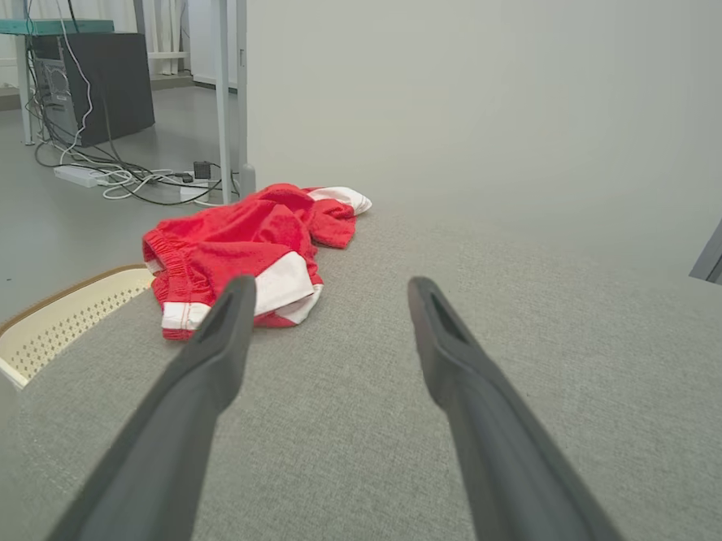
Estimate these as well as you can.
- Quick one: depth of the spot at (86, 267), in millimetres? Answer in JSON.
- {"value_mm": 969}
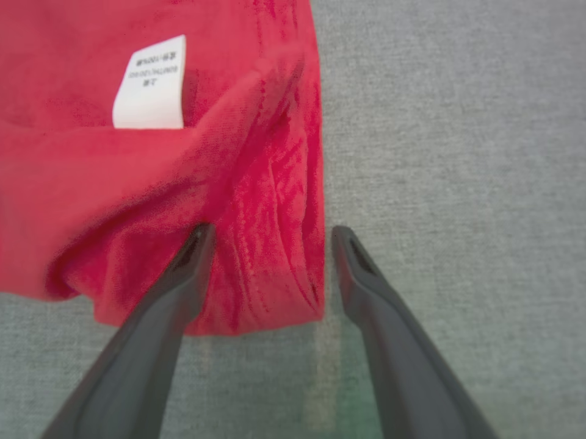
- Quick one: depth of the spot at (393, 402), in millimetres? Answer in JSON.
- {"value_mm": 64}
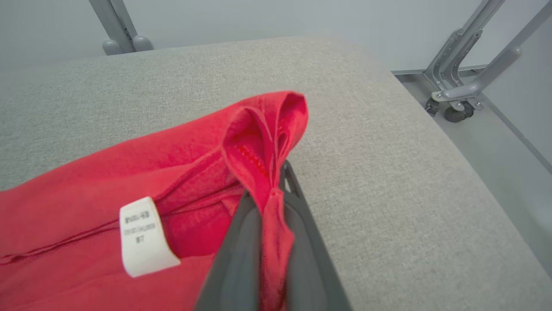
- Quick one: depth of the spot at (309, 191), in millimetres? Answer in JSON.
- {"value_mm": 173}
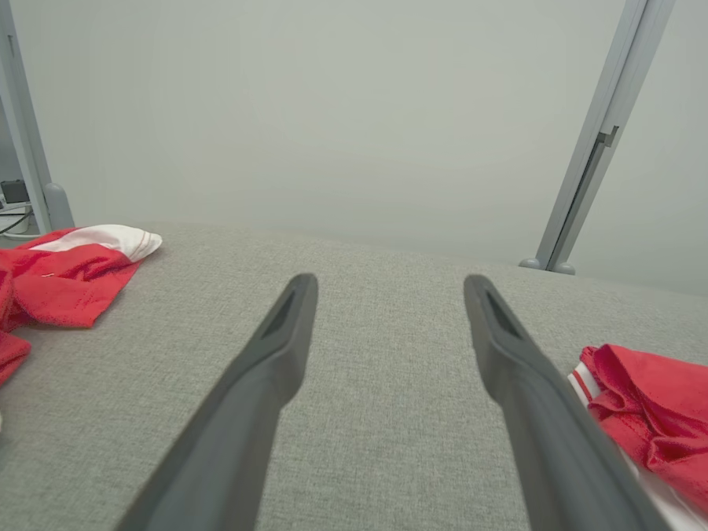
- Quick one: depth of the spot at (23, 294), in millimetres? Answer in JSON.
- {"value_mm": 283}
